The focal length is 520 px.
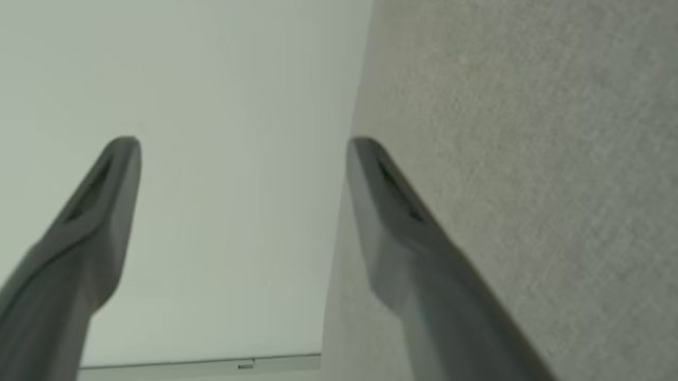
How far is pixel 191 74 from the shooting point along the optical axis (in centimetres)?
62.3

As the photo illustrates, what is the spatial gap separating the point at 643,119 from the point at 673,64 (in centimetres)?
1.7

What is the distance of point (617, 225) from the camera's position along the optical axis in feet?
0.569

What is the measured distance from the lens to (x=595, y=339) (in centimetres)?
19.0

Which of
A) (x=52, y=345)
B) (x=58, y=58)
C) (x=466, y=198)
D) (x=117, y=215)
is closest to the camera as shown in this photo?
(x=52, y=345)

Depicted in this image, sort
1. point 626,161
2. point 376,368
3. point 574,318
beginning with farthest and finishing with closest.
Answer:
point 376,368 → point 574,318 → point 626,161

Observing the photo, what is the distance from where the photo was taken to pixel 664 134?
15.4cm

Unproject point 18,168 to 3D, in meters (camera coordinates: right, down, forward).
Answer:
(-0.439, -0.025, 0.640)

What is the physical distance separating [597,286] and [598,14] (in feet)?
0.281

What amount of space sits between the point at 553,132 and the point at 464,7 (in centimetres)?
7.7

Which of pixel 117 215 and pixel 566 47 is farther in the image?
pixel 566 47

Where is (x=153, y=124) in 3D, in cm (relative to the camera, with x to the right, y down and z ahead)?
(-24.7, -8.7, 65.2)

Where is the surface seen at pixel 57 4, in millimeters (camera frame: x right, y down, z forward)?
(-325, -215, 528)

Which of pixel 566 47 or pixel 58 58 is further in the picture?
pixel 58 58

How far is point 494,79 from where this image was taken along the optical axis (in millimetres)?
220

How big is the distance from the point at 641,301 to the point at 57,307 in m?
0.162

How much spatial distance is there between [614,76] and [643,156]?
2.5cm

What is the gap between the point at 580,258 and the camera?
0.621ft

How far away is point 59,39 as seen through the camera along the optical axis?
552 millimetres

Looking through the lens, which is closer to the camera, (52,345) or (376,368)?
(52,345)

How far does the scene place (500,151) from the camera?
22.1cm

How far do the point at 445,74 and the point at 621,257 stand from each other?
11.9 centimetres

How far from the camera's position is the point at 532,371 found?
2.78 inches
